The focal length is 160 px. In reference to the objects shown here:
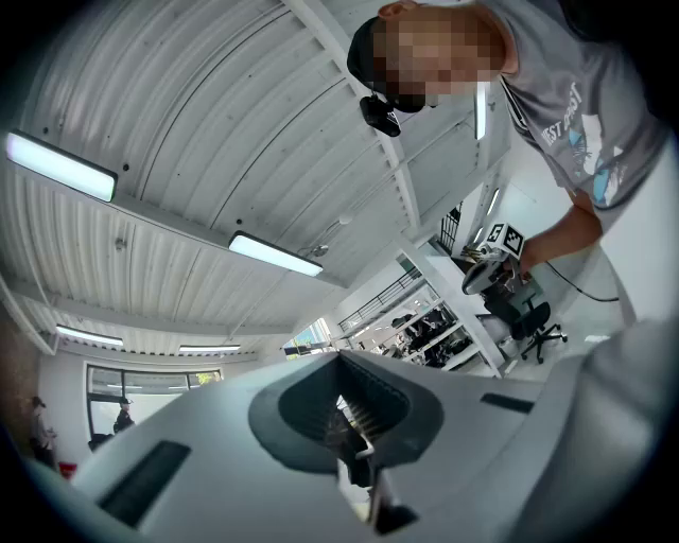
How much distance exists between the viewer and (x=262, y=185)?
4.417 ft

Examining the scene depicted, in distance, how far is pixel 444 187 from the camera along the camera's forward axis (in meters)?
2.753

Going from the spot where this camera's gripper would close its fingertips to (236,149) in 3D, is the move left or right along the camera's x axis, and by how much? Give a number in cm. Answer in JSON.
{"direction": "left", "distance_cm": 89.0}

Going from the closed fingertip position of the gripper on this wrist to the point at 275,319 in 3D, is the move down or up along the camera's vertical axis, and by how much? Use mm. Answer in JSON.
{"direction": "down", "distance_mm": 1101}

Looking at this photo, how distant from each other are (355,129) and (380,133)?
0.951 feet

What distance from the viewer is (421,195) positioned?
2681 millimetres

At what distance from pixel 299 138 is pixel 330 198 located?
791mm

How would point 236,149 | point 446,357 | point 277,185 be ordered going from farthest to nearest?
1. point 446,357
2. point 277,185
3. point 236,149

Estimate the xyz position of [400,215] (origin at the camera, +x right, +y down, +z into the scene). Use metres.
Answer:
(1.073, -1.059, 2.778)

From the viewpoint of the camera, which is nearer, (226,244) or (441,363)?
(226,244)

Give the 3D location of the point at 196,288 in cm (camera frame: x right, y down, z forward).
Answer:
(-210.8, 23.5, 183.8)

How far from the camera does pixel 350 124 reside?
1229 millimetres

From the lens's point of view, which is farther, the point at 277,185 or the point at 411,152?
the point at 411,152

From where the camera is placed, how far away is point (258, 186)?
4.373 ft

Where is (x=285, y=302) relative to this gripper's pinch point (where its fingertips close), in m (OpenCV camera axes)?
(-1.223, 0.592, 3.181)

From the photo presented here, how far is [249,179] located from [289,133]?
552mm

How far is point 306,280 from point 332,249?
0.818m

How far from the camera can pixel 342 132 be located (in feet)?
4.147

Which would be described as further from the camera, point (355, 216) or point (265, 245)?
point (355, 216)

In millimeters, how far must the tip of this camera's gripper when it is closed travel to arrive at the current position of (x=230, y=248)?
1569

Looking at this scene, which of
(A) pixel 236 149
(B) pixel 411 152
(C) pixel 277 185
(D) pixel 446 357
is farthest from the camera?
(D) pixel 446 357

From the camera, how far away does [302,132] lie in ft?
3.700

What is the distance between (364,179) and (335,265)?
5.445ft

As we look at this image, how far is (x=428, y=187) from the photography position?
8.402ft

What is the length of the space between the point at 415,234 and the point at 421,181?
3.827 feet

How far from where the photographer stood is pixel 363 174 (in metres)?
1.773

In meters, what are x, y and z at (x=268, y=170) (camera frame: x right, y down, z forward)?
(-0.687, -0.961, 1.267)
